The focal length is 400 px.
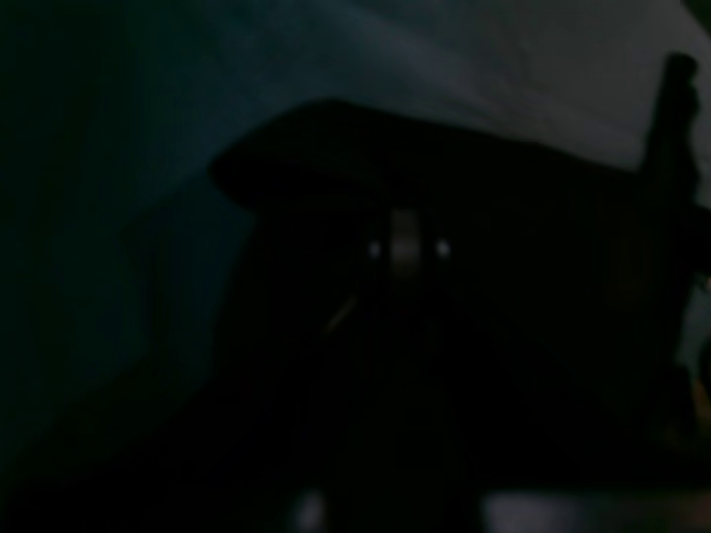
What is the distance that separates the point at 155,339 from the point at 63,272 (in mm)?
32

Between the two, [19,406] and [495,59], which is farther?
[495,59]

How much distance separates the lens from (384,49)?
0.176m

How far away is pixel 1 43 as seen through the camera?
0.366ft

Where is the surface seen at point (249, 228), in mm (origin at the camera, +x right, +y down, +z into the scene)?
(-36, -13, 146)

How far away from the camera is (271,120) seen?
5.97 inches

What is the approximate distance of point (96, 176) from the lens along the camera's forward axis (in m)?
0.126

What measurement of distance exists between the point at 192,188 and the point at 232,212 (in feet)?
0.048

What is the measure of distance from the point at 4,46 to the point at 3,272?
0.191 feet

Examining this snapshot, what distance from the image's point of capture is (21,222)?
11.9cm

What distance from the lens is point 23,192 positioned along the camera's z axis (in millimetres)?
118

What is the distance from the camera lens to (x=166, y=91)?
133 millimetres

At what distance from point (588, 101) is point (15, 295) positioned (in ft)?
1.111

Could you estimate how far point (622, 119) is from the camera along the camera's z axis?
318 millimetres

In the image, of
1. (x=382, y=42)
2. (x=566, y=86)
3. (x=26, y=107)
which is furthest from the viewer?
(x=566, y=86)

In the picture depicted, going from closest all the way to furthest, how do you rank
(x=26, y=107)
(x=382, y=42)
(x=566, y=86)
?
(x=26, y=107), (x=382, y=42), (x=566, y=86)

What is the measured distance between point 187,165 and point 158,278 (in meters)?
0.038

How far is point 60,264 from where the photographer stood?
124 mm

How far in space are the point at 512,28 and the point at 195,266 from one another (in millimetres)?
215

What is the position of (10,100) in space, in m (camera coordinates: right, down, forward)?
(-0.088, -0.043, 0.114)

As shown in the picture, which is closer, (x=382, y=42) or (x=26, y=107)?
(x=26, y=107)

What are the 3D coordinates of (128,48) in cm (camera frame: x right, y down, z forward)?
(-6.5, -6.4, 12.6)

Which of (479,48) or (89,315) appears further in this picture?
(479,48)
